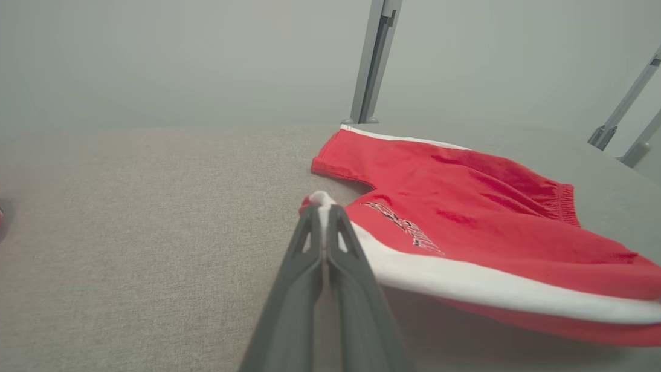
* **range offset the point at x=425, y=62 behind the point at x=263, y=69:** 10 cm
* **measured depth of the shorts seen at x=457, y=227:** 28 cm
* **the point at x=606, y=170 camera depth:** 48 cm
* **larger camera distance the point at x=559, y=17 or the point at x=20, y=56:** The point at x=559, y=17
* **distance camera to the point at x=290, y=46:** 65 cm
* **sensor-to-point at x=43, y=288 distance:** 21 cm
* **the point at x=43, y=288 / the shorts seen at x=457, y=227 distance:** 34 cm
